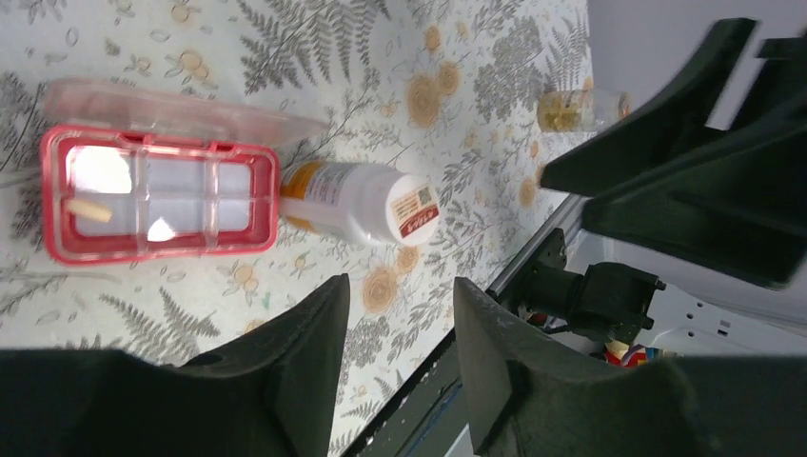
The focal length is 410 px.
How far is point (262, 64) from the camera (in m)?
0.259
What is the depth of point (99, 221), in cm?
20.8
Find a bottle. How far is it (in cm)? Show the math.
Location: (365, 204)
Opposite edges: (356, 242), (362, 163)
Size in pixels = sqrt((362 - 356)^2 + (242 - 163)^2) = 79 px
True size ≈ 4.5 cm
Depth = focal length * true size / size in pixels = 410 * 4.5 / 79 = 23.4 cm
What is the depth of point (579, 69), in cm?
58.0
